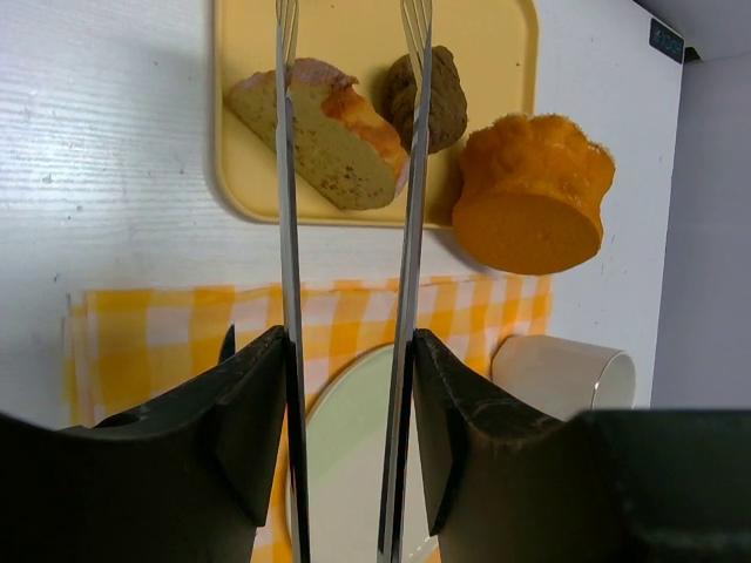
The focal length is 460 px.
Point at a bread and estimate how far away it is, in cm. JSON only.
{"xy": [538, 181], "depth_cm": 31.4}
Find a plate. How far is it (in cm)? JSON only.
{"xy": [356, 35], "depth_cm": 33.0}
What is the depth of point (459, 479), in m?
0.07
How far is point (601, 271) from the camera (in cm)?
57.2
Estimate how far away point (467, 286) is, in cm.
41.1
